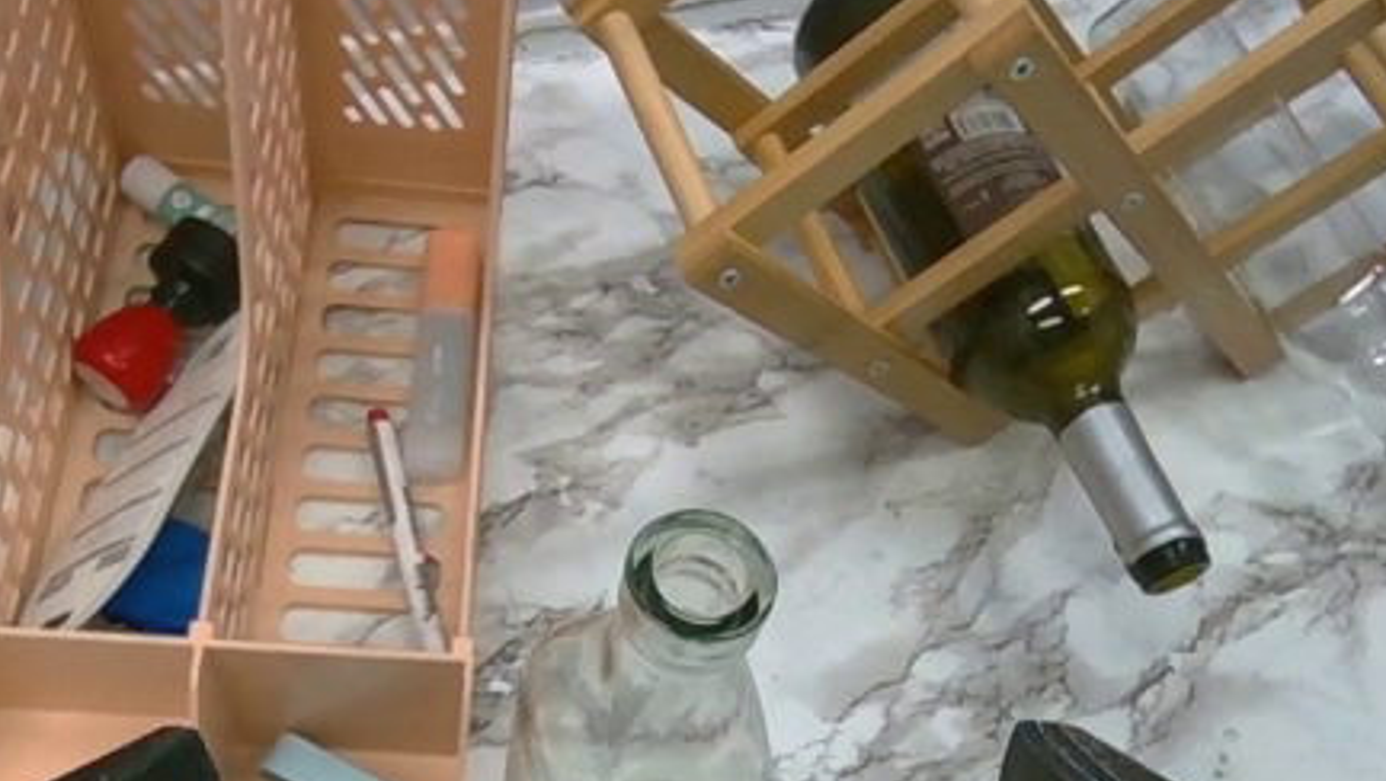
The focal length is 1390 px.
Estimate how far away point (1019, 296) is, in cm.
52.3
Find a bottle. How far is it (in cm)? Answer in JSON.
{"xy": [635, 724], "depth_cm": 30.0}
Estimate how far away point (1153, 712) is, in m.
0.566
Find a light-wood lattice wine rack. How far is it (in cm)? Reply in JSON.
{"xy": [974, 36], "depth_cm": 38.8}
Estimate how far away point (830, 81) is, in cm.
54.2
